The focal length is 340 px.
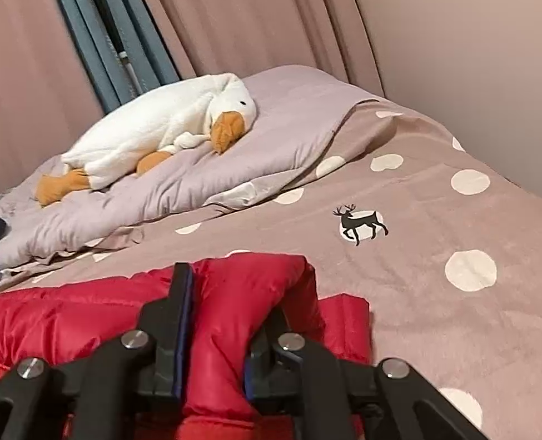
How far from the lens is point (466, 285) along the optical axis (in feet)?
1.040

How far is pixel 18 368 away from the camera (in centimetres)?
5.8

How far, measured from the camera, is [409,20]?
959 millimetres

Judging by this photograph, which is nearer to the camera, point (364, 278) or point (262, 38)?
point (364, 278)

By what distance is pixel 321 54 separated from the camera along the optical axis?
1298mm

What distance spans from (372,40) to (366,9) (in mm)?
141

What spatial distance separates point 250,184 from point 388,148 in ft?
0.888

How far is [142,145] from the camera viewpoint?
0.784 meters

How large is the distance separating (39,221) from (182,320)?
837mm

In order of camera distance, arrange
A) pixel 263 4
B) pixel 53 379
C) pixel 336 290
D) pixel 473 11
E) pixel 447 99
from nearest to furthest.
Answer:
1. pixel 53 379
2. pixel 336 290
3. pixel 473 11
4. pixel 447 99
5. pixel 263 4

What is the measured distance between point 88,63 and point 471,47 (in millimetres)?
1389

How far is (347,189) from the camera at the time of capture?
21.57 inches

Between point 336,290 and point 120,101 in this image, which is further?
point 120,101

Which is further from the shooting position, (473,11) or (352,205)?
(473,11)

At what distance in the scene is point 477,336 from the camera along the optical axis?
26.5 cm

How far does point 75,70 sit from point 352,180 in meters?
1.244

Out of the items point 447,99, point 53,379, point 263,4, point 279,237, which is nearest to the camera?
point 53,379

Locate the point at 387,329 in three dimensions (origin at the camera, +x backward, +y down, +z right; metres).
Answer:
(-0.315, 0.109, 0.118)

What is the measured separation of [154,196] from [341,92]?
21.63 inches

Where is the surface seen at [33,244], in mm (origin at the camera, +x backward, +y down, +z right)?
(-665, 71, -554)

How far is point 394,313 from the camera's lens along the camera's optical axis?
32.8cm

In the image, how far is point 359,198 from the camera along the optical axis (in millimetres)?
515

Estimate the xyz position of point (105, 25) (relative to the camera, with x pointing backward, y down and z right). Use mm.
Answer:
(-1121, -803, -663)
